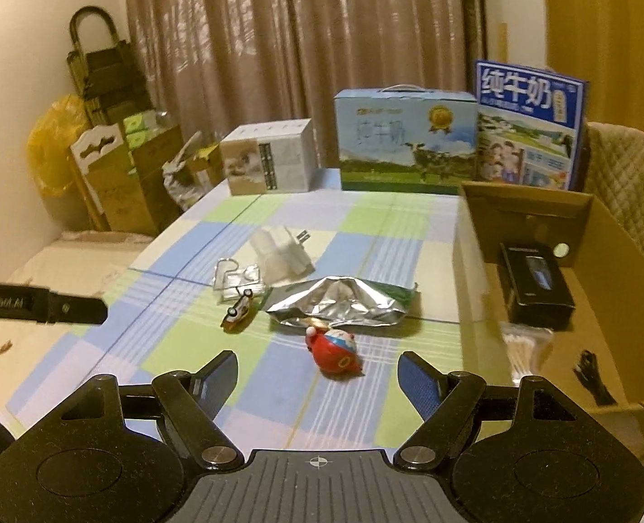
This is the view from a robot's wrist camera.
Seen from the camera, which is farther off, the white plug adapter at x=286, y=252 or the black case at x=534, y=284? the white plug adapter
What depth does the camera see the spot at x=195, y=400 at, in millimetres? Looks like 76 mm.
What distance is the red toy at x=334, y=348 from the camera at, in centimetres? It's roughly 32.5 cm from the lens.
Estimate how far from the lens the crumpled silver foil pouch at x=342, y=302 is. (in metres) I'd estimate 0.397 m.
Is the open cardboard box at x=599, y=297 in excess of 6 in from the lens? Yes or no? Yes.
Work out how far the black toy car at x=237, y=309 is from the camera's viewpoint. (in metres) Depth: 0.408 m.
